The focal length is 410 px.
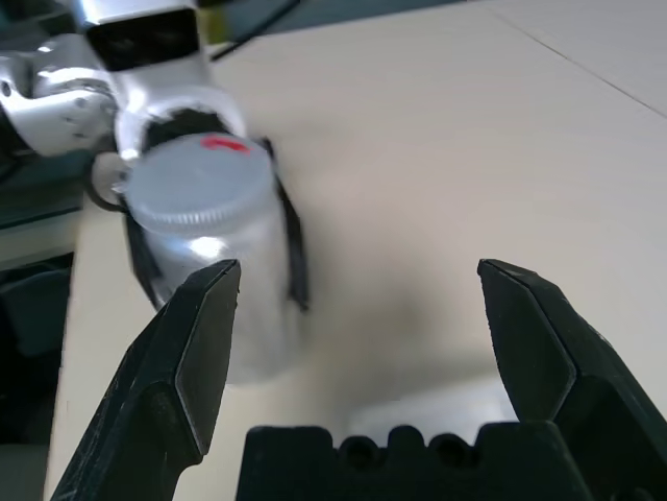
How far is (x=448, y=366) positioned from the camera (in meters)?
0.255

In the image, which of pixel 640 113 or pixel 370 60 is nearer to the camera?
pixel 640 113

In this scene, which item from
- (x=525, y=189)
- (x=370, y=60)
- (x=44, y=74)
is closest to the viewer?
(x=44, y=74)

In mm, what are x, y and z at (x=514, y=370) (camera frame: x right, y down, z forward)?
(45, 29, 98)

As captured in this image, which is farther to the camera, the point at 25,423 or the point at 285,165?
the point at 25,423

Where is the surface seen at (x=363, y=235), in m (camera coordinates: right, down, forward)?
(0.030, -0.012, 0.339)

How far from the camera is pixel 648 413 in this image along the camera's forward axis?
0.066 m

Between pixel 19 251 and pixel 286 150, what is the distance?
0.917 metres

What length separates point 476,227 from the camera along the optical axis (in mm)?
337

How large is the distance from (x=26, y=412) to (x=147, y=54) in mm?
909

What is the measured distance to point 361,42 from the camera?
0.635m

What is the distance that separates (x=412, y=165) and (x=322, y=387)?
241 millimetres

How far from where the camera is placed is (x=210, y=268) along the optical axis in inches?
4.67

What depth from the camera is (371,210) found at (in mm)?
359

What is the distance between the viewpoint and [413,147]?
0.423m

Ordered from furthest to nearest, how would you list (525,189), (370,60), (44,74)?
1. (370,60)
2. (525,189)
3. (44,74)

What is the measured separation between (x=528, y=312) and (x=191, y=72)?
16.9cm

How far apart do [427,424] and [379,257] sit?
0.430 feet

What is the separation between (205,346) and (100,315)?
24.3 cm

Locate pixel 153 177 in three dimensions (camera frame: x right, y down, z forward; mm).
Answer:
(-57, -24, 135)

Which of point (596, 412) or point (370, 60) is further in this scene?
point (370, 60)

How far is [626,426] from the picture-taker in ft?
0.220

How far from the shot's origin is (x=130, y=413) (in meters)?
0.072
